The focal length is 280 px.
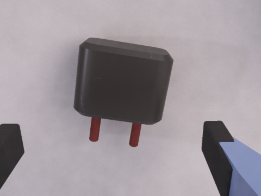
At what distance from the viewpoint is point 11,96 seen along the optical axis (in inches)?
5.45

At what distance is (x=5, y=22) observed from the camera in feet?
0.418

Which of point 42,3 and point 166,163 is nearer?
point 42,3

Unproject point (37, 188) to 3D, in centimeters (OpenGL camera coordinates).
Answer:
(-5.1, -5.0, -15.5)

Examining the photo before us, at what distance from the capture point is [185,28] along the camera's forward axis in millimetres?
128

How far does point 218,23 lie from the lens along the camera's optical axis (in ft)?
0.418

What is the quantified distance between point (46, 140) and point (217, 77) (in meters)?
0.093

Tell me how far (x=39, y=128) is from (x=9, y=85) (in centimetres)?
2.6

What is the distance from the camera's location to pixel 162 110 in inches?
4.64

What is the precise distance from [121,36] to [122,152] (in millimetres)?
61

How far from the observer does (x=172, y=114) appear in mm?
142

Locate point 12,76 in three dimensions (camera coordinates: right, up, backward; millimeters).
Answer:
(-56, 11, -135)

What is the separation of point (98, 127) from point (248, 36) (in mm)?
82

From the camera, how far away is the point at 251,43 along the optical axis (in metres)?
0.130

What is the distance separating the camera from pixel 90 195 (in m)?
0.157

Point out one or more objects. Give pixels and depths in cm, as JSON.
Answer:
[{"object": "charger", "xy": [121, 84], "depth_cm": 11.1}]

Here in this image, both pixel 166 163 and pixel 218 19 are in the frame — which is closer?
pixel 218 19
